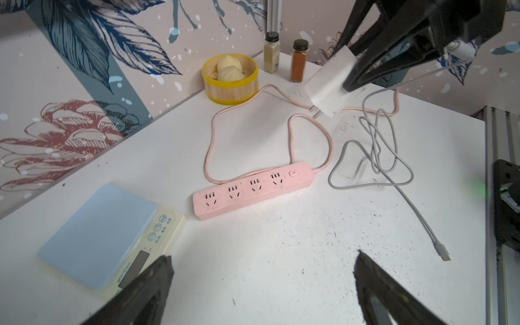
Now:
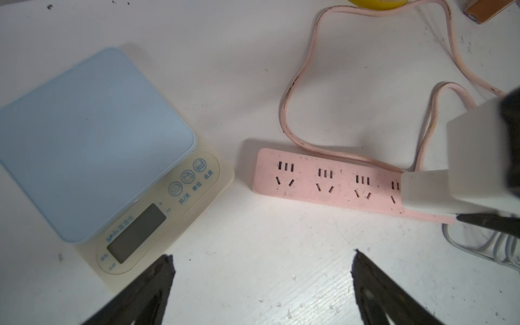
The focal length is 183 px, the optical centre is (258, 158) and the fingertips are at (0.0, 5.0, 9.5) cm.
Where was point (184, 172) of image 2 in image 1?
[154, 226]
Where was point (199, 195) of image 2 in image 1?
[166, 233]
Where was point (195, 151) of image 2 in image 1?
[158, 212]
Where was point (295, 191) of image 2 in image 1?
[218, 204]
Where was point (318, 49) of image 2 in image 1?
[216, 134]
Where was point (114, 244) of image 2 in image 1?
[121, 283]
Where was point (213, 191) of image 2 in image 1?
[173, 228]
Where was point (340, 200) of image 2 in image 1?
[245, 197]
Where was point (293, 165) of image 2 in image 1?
[213, 193]
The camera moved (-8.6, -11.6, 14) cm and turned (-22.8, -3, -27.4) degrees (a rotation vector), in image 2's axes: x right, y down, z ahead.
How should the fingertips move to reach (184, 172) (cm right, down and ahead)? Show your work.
Same point in image 1: (154, 226)
Lens distortion: small, but non-square pixels can throw off triangulation
Depth by eye ~ 17.4 cm
Right of the camera = (x - centre x) * depth / focal length = (184 - 258) * 17.4 / 183 = -7.0 cm
Down from the camera = (y - centre y) * depth / focal length = (172 - 158) * 17.4 / 183 = 1.3 cm
From the fingertips = (right, down, depth) - fingertips = (-7.0, 1.3, 17.4) - (0.0, 5.0, 9.5) = (-7.0, -3.7, 7.9) cm
Between the fingers? no
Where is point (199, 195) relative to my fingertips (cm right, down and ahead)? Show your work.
Same point in image 1: (166, 233)
Lens distortion: small
With the camera's turn undone = (166, 233) rotated by (22.8, 3, 27.4) degrees = (174, 113)
Shift in y = 113 - 195 = -82 px
Pixels from centre = 113 - 158 = -45 px
Depth = (focal length * move down - pixels from centre * move ahead) / shift = (183 * (-11.6) - (-45) * 14) / (-82) = (-2122.8 - (-630)) / (-82) = -1492.8 / (-82) = 18.2 cm
Right of the camera ~ -5.9 cm
Down from the camera ~ 3.4 cm
From the fingertips = (right, down, depth) - fingertips = (-5.9, 3.4, 18.2) - (0.0, 5.0, 9.5) = (-5.9, -1.6, 8.7) cm
Between the fingers? no
